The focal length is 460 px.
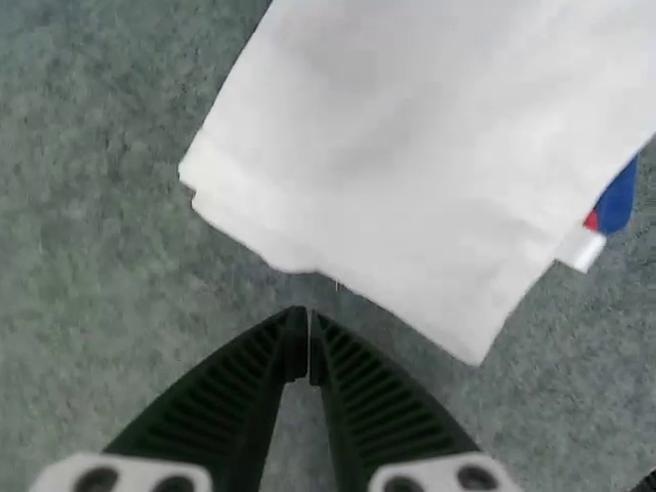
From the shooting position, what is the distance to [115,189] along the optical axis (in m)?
0.268

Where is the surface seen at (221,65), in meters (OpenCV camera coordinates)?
(-0.064, -0.100, 0.256)

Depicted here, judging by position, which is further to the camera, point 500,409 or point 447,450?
point 500,409

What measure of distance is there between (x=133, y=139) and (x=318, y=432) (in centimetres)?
20.2

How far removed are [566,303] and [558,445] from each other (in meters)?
0.085

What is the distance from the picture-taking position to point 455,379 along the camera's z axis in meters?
0.272

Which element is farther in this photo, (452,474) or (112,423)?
(112,423)

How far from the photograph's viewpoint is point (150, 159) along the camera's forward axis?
264 millimetres

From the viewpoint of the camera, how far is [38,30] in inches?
10.20

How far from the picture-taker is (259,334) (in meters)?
0.117

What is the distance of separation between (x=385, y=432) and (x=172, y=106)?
23.1 centimetres

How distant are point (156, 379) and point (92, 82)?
17.6 cm

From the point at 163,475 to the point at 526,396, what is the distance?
24.8 cm

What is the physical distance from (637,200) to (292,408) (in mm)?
228

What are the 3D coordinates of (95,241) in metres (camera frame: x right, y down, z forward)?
(-0.142, -0.003, 0.272)

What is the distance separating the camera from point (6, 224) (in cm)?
27.5

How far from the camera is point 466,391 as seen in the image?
0.273 meters

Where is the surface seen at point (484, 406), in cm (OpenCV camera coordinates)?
(8.6, 9.4, 27.3)

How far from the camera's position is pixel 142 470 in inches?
2.83

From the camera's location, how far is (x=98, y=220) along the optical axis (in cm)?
27.1
